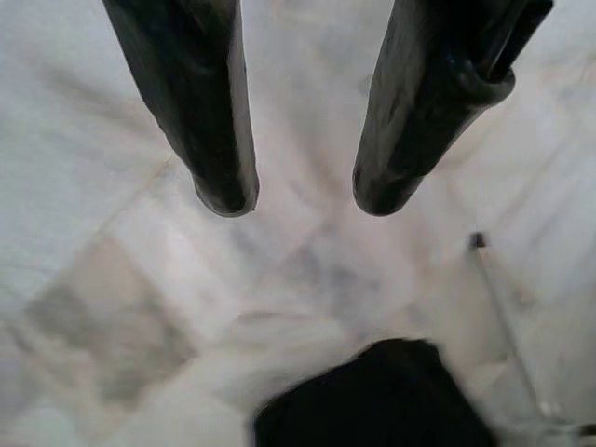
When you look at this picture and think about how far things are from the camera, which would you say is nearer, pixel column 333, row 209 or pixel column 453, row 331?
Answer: pixel column 333, row 209
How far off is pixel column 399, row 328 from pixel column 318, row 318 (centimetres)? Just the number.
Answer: 18.7
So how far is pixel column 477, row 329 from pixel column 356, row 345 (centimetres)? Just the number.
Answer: 27.8
